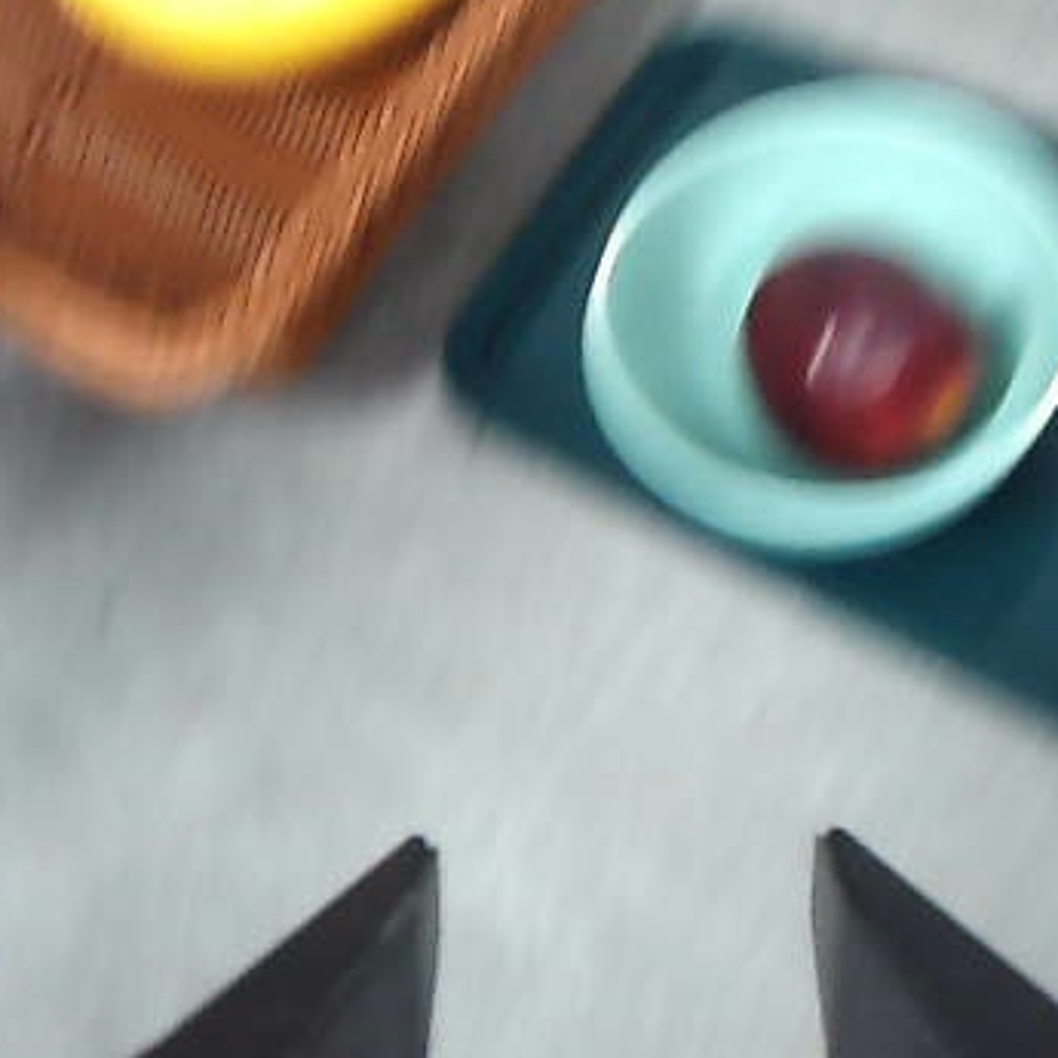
To fill a windowsill from end to end, which would you need a smaller number of, the bowl located at <670, 381> or the plum? -> the bowl
Comparing the bowl located at <670, 381> with the plum, is it an error to call the bowl located at <670, 381> the smaller one? -> yes
